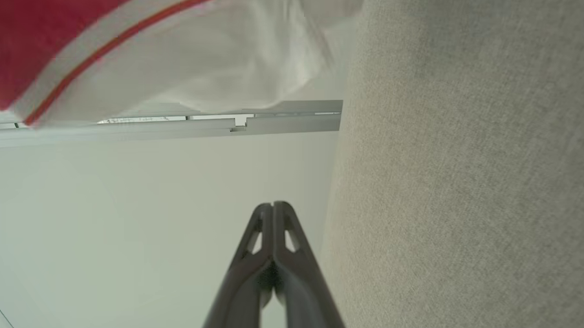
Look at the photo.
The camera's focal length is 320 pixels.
what depth is point 456,46 at
Use millimetres.
~201 mm

what is distance between point 140,265 and point 456,46
Use millimetres.
~835 mm

Can you tell how far point 49,266 is from the camera in millimetres?
~739 mm

From the camera's point of view, is point 197,197 or point 401,131 farther away?
Point 197,197

Point 197,197 is how far from point 450,61 in millimetres?
~617 mm

whats closer to the camera point 4,192 or point 140,265
Point 4,192

